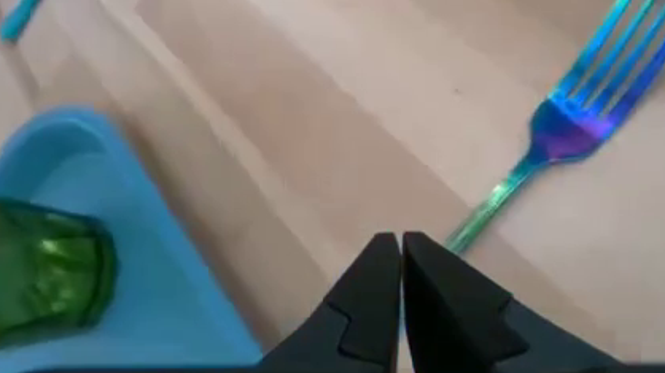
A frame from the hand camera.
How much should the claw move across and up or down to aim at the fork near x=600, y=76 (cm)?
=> 7.1 cm right, 2.5 cm up.
